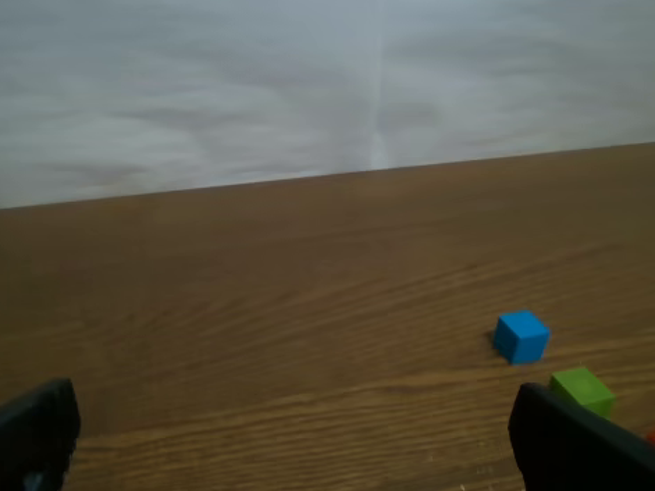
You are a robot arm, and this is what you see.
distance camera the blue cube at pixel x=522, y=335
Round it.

About 32 cm.

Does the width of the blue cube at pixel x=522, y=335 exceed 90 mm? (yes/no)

no

